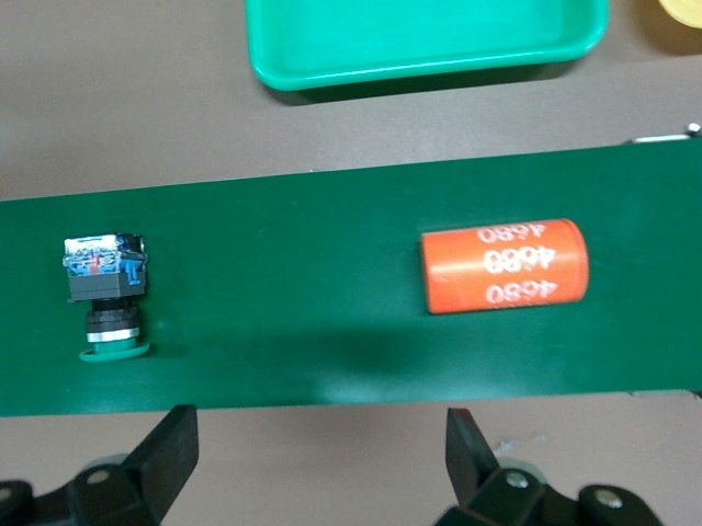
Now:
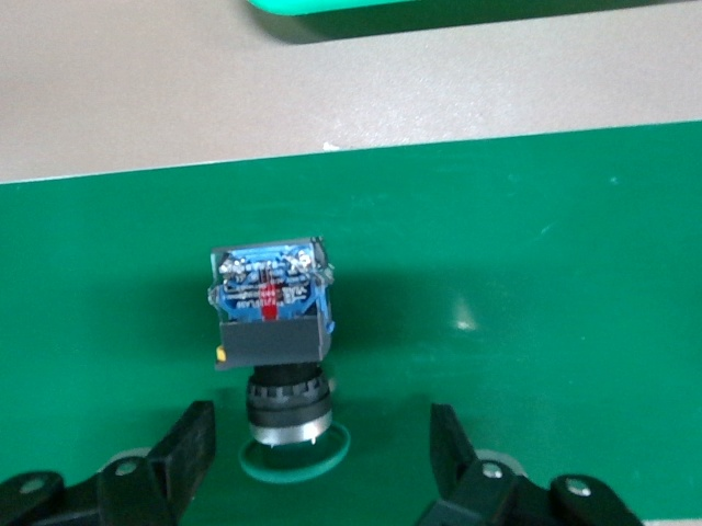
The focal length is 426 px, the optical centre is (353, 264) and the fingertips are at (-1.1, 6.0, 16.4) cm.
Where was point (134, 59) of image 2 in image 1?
[189, 115]
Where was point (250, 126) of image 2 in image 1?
[262, 158]
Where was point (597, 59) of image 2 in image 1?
[486, 115]
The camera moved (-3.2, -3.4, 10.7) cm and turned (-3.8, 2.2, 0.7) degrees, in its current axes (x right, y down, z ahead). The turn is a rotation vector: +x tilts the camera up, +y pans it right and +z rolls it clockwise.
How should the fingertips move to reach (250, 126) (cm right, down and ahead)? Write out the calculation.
Same point in image 1: (262, 158)
Lens distortion: small
Without the rotation = (262, 158) rotated by (3.8, -2.2, -0.7) degrees = (241, 128)
Disparity in x = 241 - 250 = -9 px, too small to triangulate
Estimated depth ≈ 22.1 cm
Right of the camera = (x - centre x) * depth / focal length = (250 - 353) * 22.1 / 426 = -5.3 cm
Down from the camera = (y - centre y) * depth / focal length = (126 - 264) * 22.1 / 426 = -7.2 cm
Offset = (right, down, depth) - fingertips = (-5.3, -7.2, 22.1) - (-1.1, 6.0, 16.4) = (-4.2, -13.2, 5.7) cm
Would closing now pinch that exact spot? no
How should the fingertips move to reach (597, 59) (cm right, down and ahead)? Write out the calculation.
Same point in image 1: (486, 115)
Lens distortion: small
Without the rotation = (486, 115) rotated by (3.8, -2.2, -0.7) degrees = (469, 83)
Disparity in x = 469 - 597 = -128 px
Pixels from centre = 469 - 353 = 116 px
Depth = (focal length * move right - pixels from centre * move ahead) / disparity = (426 * (-3.2) - 116 * 10.7) / (-128) = (-1363.2 - 1241.2) / (-128) = -2604.4 / (-128) = 20.3 cm
Right of the camera ≈ 11.8 cm
Down from the camera ≈ -9.9 cm
Offset = (right, down, depth) - fingertips = (11.8, -9.9, 20.3) - (-1.1, 6.0, 16.4) = (12.9, -15.9, 3.9) cm
Would closing now pinch that exact spot? no
